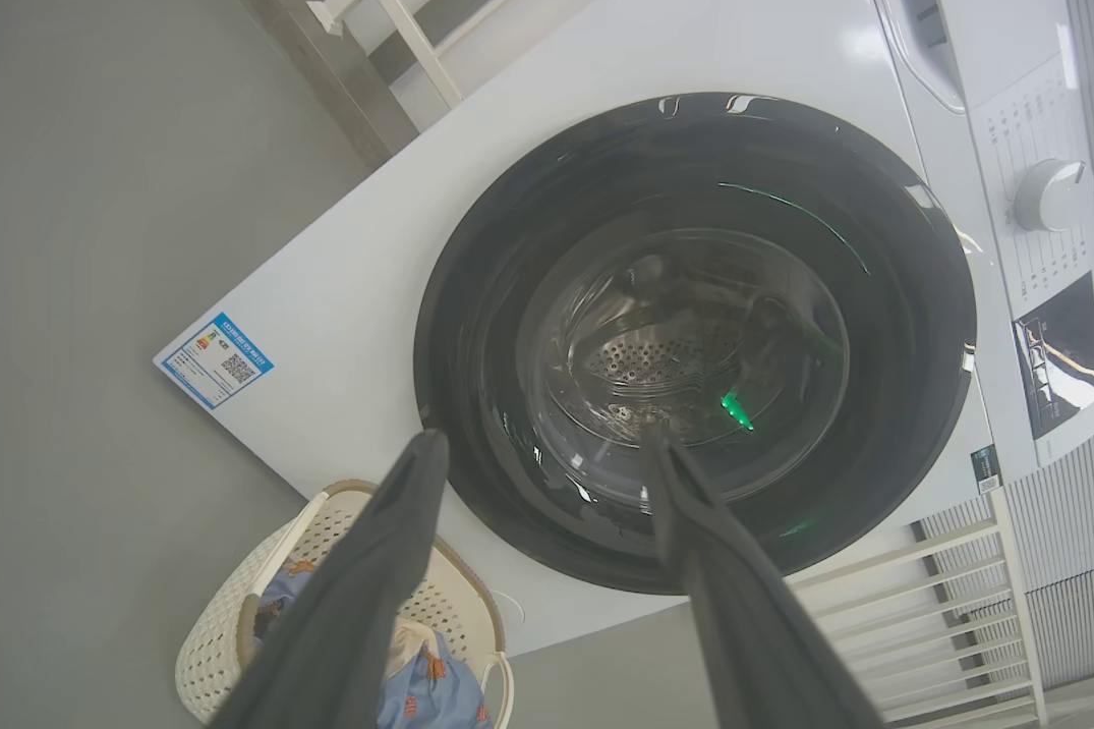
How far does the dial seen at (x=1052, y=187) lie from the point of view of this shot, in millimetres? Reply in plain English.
Seen from the camera, the dial seen at (x=1052, y=187) lies at a depth of 369 mm.
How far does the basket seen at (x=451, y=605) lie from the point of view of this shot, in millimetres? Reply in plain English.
From the viewpoint of this photo, the basket seen at (x=451, y=605) is 612 mm away.
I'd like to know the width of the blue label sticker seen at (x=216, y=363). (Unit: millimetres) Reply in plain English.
The true width of the blue label sticker seen at (x=216, y=363) is 69 mm.
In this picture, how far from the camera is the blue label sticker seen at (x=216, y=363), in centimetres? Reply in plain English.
The estimated depth of the blue label sticker seen at (x=216, y=363) from the camera is 50 cm.
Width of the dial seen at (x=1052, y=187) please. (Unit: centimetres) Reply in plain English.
The estimated width of the dial seen at (x=1052, y=187) is 5 cm.
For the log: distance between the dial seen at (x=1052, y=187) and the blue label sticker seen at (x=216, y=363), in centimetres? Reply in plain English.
Going straight from the dial seen at (x=1052, y=187) to the blue label sticker seen at (x=216, y=363) covers 75 cm.
